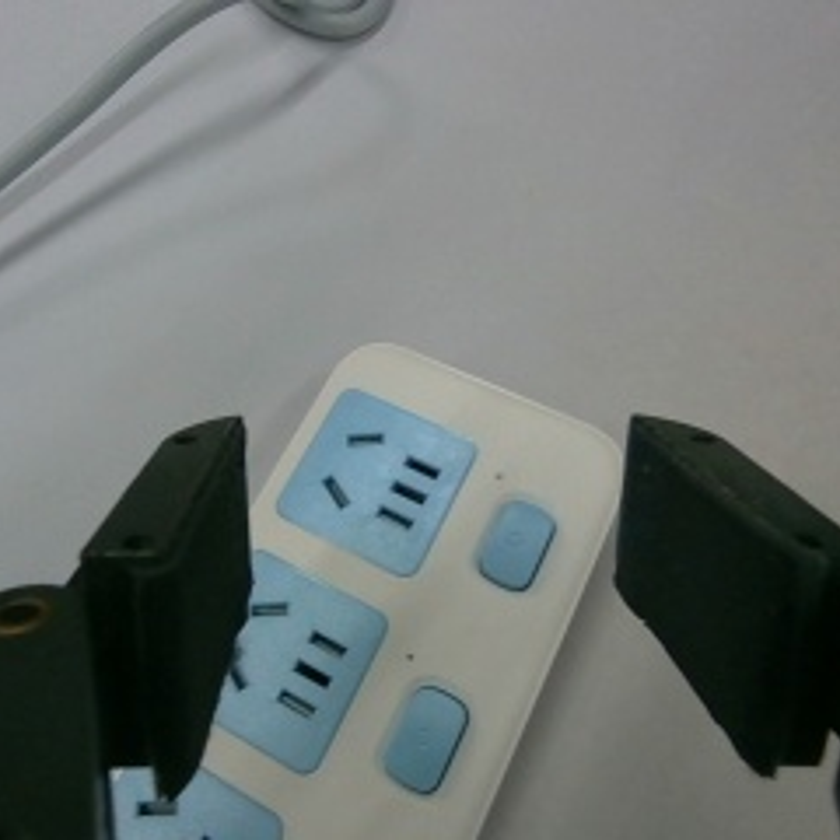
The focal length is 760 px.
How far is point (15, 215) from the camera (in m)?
0.246
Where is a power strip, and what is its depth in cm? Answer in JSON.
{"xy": [432, 512], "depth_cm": 16.3}
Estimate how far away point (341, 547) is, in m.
0.162
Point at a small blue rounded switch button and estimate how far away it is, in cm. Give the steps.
Pixel: (519, 533)
Edges: (497, 581), (535, 506)
Size in pixels = √((535 − 497)² + (581 − 506)²) = 84 px
Actual size ≈ 1.8 cm
Depth = focal length × actual size ÷ size in pixels = 760 × 1.8 ÷ 84 = 16.3 cm
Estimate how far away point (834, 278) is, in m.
0.208
